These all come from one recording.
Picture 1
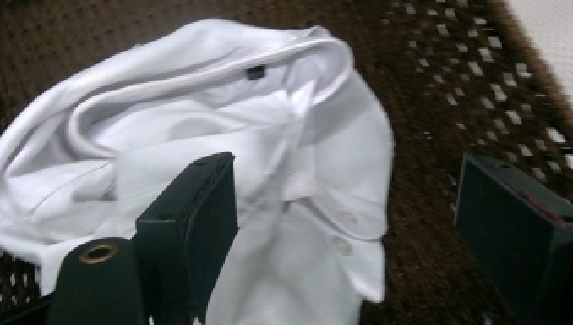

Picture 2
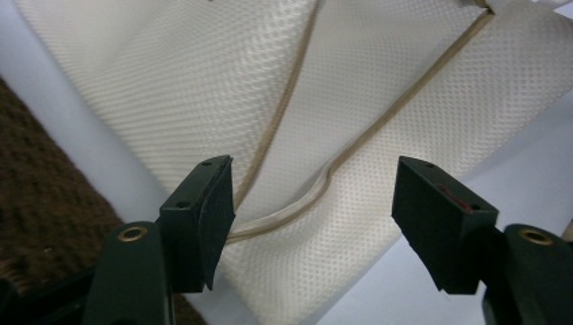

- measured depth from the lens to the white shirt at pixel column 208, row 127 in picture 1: 222 millimeters
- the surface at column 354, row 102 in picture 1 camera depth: 235 millimeters
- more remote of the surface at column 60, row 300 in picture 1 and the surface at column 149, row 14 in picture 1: the surface at column 149, row 14 in picture 1
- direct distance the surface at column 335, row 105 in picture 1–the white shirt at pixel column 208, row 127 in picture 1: 79 millimeters
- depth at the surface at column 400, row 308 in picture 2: 199 millimeters
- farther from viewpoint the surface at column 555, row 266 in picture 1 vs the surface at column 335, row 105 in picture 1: the surface at column 335, row 105 in picture 1
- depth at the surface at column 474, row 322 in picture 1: 209 millimeters
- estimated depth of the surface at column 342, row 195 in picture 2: 214 millimeters
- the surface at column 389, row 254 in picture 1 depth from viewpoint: 222 millimeters
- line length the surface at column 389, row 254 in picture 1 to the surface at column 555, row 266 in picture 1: 163 millimeters
